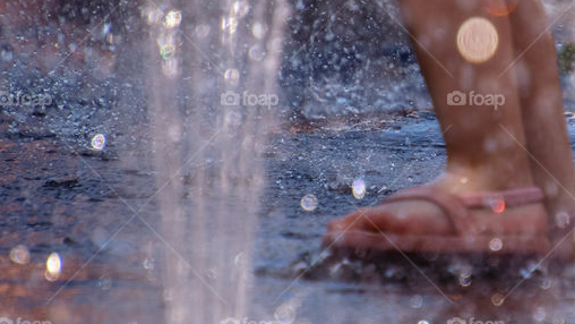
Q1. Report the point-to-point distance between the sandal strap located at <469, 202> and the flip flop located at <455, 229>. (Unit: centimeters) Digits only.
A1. 2

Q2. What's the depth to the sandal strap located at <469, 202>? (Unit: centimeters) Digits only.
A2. 93

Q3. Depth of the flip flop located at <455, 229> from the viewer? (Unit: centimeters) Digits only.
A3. 92

